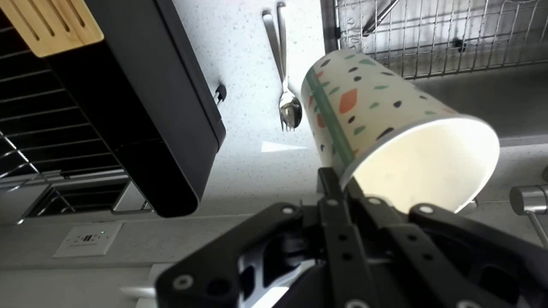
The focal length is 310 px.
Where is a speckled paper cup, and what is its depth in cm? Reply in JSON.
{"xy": [376, 100], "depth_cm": 15.6}
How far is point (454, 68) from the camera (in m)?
0.645
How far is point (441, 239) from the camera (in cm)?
11.2
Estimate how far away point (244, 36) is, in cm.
41.0
